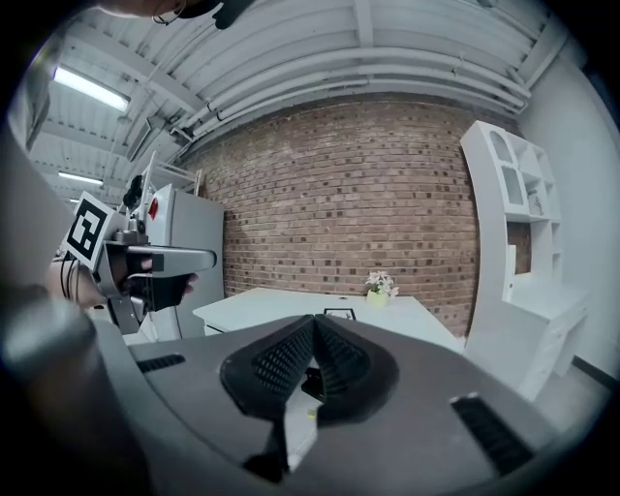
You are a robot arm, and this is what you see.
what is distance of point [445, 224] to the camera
~82.2 cm
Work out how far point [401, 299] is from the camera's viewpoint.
~81.7 cm
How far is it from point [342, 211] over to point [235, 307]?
~92.6 cm
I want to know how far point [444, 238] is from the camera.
~82.2 cm
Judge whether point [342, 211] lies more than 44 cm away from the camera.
yes
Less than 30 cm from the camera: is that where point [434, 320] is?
no
